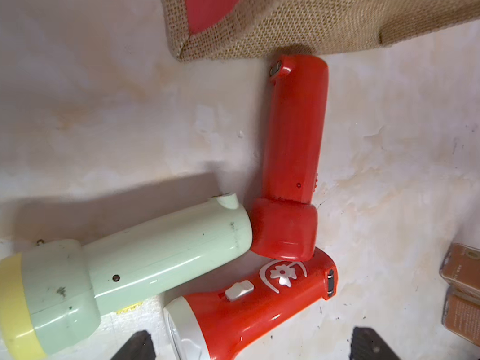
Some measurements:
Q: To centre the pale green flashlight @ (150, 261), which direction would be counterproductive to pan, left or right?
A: right
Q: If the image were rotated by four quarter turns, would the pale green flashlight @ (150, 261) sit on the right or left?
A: left
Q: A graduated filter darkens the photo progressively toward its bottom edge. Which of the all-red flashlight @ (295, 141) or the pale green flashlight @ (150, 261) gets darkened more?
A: the pale green flashlight
